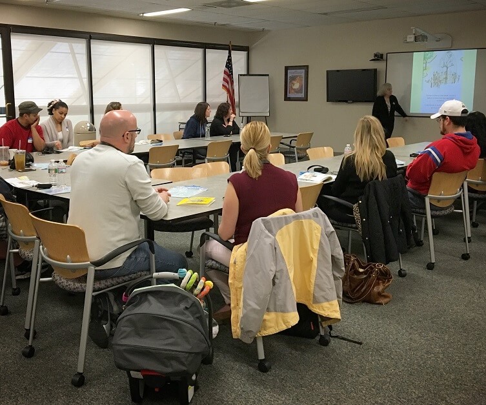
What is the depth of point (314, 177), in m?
4.074
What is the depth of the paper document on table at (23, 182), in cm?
381.1
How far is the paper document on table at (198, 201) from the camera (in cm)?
313.9
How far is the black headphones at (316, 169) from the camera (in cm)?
444.5
